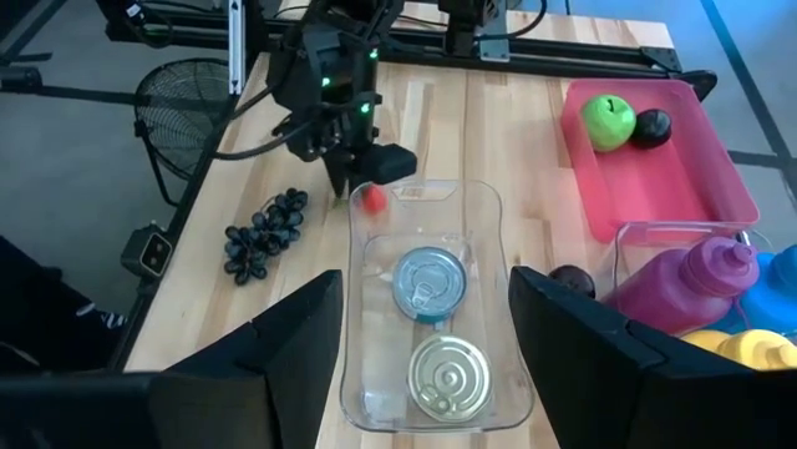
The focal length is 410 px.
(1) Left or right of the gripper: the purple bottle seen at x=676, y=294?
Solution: Going by the photo, right.
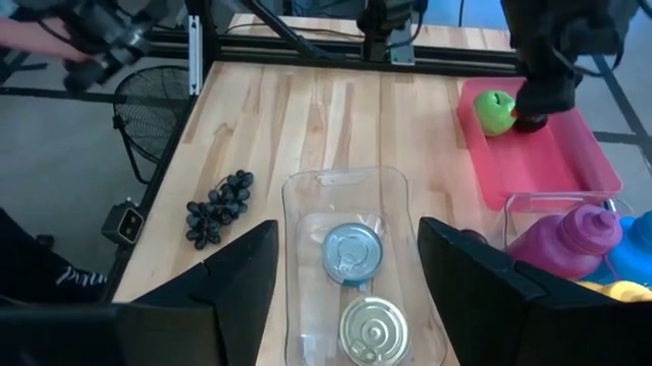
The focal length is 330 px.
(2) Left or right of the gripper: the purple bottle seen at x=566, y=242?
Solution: Going by the photo, right.
